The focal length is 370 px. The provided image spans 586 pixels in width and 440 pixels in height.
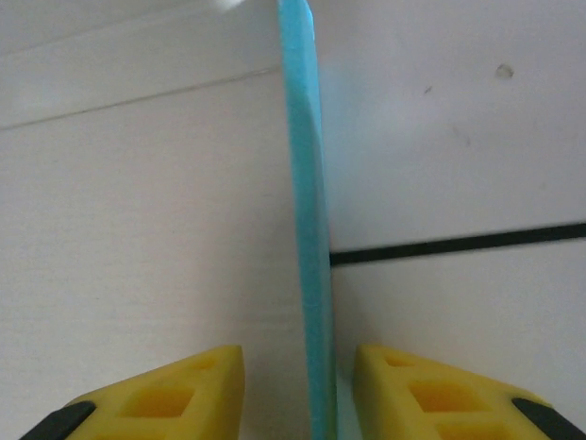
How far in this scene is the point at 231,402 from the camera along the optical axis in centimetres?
7.9

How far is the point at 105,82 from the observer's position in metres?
0.13

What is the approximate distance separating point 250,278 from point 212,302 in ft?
0.04

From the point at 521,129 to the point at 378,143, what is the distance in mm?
34

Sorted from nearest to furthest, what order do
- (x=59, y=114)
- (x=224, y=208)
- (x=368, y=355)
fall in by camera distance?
1. (x=368, y=355)
2. (x=224, y=208)
3. (x=59, y=114)

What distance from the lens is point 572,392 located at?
80 millimetres

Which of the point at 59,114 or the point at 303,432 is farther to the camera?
the point at 59,114

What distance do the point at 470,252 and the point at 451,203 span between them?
0.01 m

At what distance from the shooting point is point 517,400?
0.201 feet

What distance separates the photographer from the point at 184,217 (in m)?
0.11

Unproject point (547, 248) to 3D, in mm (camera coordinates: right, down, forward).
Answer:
(59, 7, 85)

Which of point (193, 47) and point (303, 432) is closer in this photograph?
point (303, 432)

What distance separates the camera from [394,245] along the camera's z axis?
3.75 inches

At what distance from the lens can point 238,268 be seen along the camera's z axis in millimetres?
106

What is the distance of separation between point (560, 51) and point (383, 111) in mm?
43

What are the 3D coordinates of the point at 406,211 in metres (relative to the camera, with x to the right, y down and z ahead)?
(0.029, -0.002, 0.095)

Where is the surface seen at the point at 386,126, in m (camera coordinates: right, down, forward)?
(0.025, -0.025, 0.100)

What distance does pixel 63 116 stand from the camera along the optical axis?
5.22 inches

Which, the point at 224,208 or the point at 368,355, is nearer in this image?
the point at 368,355

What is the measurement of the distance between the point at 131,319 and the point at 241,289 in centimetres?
3.8

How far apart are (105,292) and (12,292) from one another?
40 mm

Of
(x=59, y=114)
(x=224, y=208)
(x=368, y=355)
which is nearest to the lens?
(x=368, y=355)

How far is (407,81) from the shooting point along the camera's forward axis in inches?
3.93
